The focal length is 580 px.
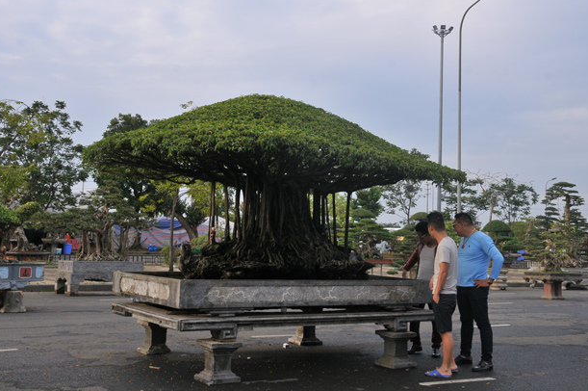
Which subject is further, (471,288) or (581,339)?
(581,339)

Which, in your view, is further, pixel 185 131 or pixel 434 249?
pixel 434 249

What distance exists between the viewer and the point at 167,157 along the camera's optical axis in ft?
23.8

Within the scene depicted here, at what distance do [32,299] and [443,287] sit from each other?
42.0 feet

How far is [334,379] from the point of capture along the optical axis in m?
6.45

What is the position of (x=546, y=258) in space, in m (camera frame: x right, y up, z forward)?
(9.46, -2.36, 21.98)

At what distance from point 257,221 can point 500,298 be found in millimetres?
13941

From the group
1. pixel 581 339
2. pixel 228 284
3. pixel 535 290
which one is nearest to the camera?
pixel 228 284

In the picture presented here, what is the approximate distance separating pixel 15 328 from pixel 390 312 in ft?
21.9

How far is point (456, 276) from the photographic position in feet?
22.5

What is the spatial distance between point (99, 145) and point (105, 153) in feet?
0.46

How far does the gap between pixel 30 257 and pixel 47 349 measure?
30191 millimetres

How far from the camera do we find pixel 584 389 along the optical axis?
20.5 ft

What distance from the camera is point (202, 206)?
33.9m

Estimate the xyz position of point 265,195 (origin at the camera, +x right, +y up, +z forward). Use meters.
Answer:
(-0.39, -0.01, 7.94)

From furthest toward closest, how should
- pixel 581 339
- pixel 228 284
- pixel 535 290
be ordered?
pixel 535 290
pixel 581 339
pixel 228 284

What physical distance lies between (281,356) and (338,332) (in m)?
2.76

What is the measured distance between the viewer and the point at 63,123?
142 ft

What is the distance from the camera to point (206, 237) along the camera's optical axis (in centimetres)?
3265

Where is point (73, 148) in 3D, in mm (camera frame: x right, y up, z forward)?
(-16365, 3467, 43222)

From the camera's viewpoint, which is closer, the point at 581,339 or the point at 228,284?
the point at 228,284

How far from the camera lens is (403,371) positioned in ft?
22.9

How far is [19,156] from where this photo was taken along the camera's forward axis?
40.3 meters
